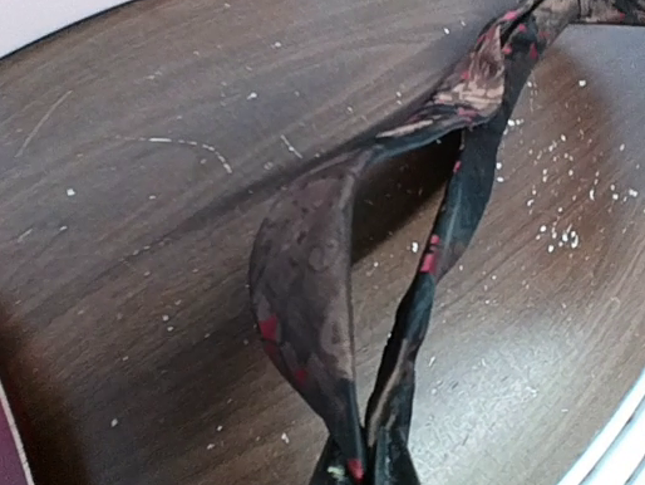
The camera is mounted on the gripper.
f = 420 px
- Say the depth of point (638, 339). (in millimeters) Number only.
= 213
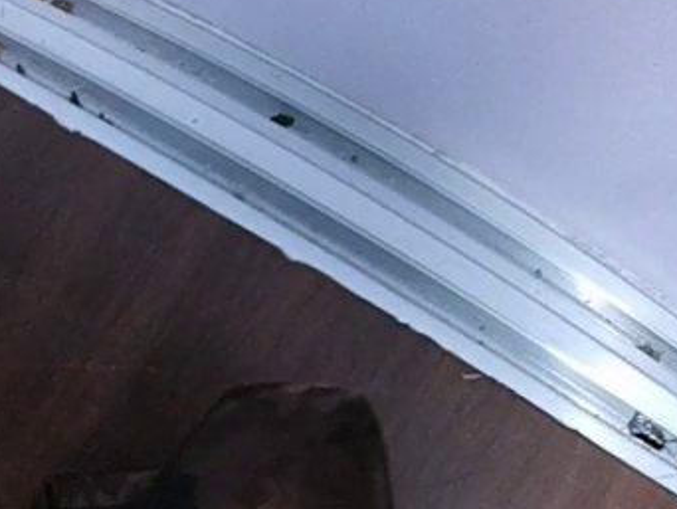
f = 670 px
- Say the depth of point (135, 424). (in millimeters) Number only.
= 123
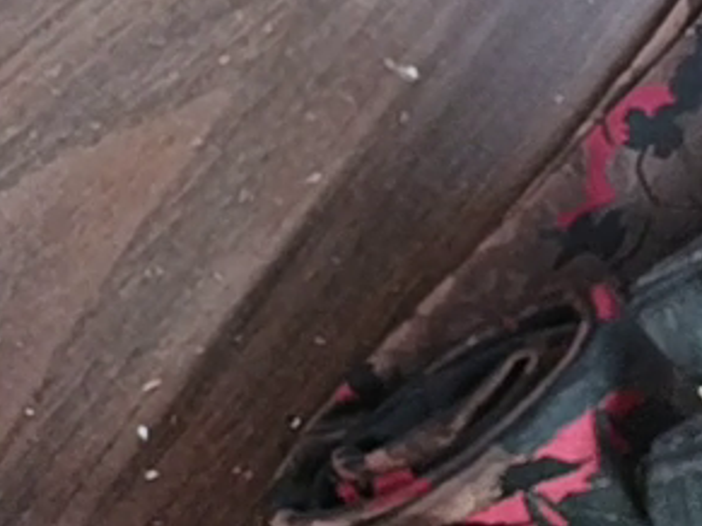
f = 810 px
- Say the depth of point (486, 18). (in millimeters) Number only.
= 151
